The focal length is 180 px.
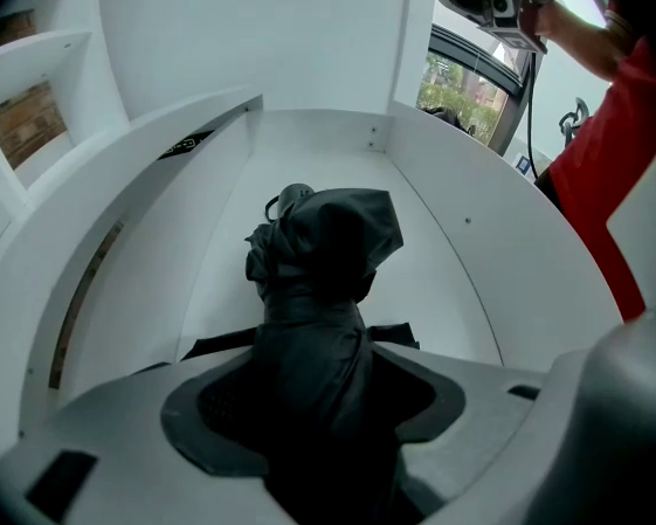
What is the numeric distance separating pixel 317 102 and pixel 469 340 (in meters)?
0.749

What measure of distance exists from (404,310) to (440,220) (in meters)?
0.146

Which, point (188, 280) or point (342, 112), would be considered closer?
point (188, 280)

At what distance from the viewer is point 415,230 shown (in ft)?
0.685

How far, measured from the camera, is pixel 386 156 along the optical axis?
343mm

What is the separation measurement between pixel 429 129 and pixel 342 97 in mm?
492

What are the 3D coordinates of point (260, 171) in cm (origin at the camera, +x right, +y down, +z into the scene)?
(-11.3, -15.6, 26.6)

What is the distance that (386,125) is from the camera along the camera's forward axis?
0.302m

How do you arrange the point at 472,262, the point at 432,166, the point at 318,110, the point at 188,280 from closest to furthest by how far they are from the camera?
the point at 188,280, the point at 472,262, the point at 432,166, the point at 318,110

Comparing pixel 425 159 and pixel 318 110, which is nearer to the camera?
pixel 425 159

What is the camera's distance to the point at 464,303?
0.154 meters

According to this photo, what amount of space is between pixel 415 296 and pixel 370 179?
205mm

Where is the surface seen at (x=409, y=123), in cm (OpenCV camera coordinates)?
(14.5, -23.7, 24.4)

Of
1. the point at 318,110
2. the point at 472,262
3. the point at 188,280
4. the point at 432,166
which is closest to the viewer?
the point at 188,280

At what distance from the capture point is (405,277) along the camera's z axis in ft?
0.549

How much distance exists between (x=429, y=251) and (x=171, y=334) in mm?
265

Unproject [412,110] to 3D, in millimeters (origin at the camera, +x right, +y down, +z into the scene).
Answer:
(146, -254, 228)

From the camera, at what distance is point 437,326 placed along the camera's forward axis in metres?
0.140

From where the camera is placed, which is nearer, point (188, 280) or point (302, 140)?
point (188, 280)

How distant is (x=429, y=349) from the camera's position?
0.129 meters

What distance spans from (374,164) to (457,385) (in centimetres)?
35.2

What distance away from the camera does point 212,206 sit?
0.571ft

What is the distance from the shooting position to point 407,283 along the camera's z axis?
0.538 ft
